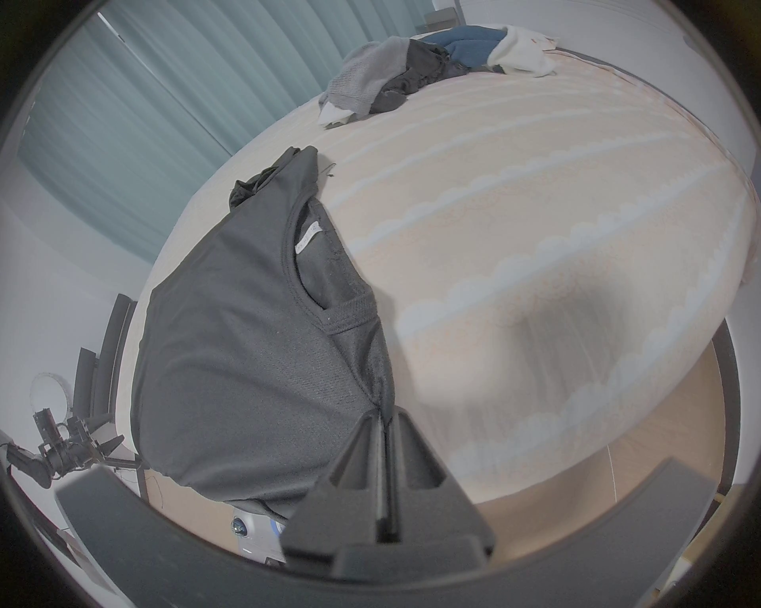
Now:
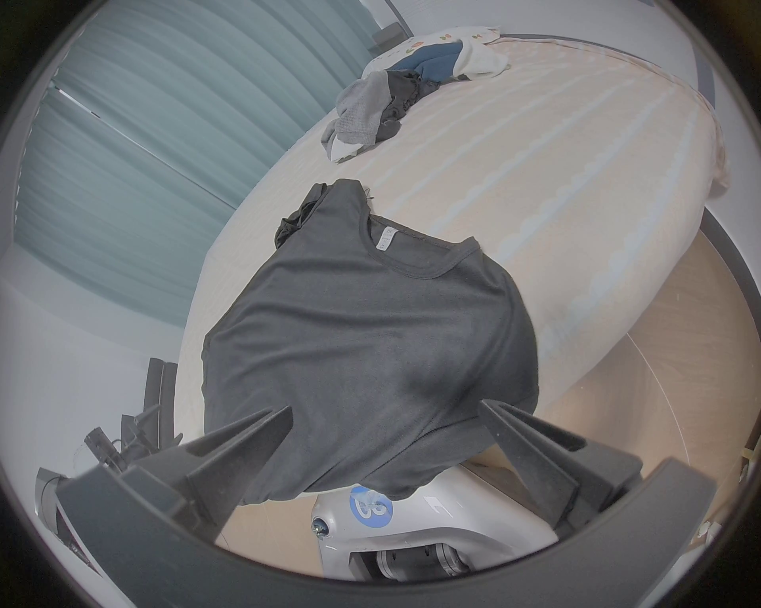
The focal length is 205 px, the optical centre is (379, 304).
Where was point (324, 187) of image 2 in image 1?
[296, 151]
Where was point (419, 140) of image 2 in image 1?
[415, 118]
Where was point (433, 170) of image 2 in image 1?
[412, 155]
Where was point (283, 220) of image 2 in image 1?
[238, 183]
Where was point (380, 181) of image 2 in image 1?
[350, 158]
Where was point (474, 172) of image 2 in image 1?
[462, 169]
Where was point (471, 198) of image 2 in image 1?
[442, 202]
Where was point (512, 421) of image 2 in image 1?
on the gripper
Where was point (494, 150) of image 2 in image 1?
[500, 148]
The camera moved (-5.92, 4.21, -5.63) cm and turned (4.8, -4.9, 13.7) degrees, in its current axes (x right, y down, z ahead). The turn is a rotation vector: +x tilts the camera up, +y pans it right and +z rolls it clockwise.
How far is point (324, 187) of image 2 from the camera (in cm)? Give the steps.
In image 1: (296, 151)
Lens distortion: too large to triangulate
Depth ≈ 37.0 cm
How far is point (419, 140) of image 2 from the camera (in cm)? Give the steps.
In image 1: (415, 118)
Lens distortion: too large to triangulate
Depth ≈ 28.9 cm
